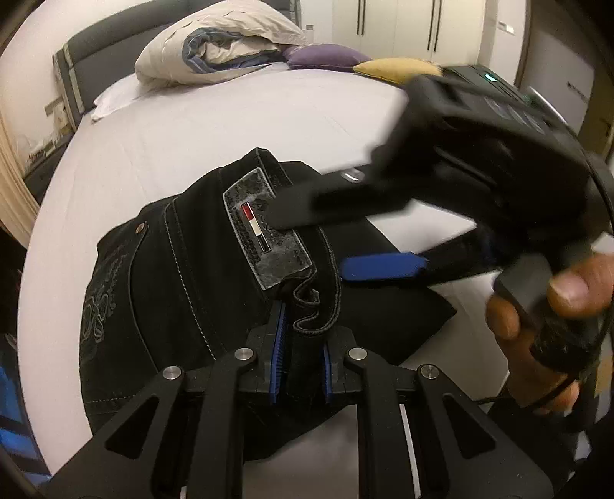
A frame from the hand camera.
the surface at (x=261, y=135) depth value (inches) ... 17.6
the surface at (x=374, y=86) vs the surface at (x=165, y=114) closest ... surface at (x=165, y=114)
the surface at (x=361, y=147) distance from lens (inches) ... 16.9
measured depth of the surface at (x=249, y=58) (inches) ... 30.4
